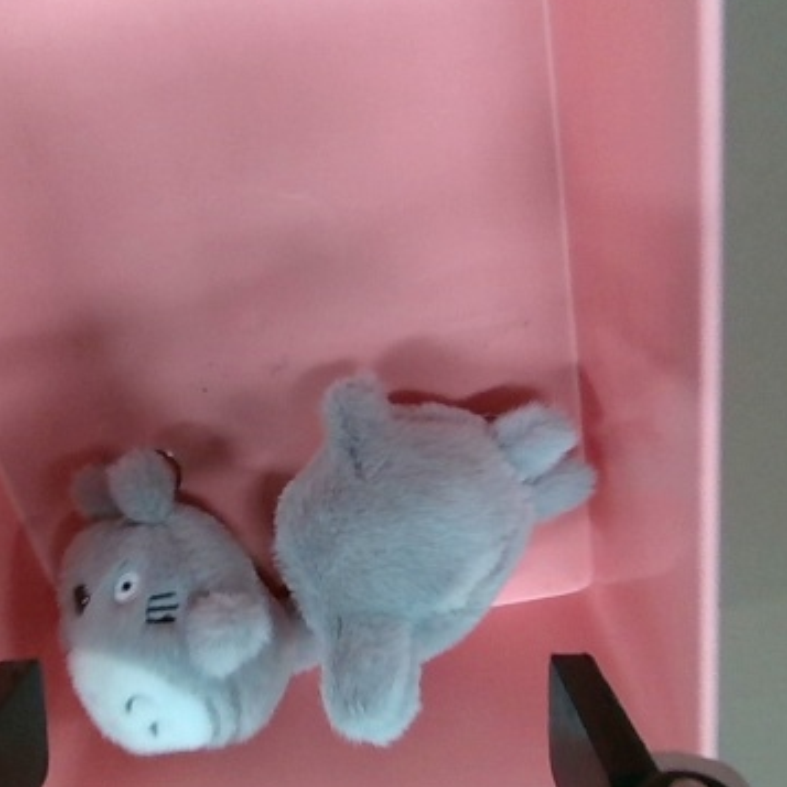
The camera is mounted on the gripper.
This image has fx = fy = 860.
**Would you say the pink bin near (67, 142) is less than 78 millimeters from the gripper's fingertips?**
no

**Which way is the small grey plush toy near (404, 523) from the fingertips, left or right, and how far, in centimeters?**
right 2.8 centimeters

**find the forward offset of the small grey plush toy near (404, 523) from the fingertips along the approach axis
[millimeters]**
110 millimeters

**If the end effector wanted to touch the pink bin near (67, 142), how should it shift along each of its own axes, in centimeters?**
left 7.8 centimeters, then up 11.6 centimeters, then forward 11.9 centimeters

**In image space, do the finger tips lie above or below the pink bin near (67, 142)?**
below

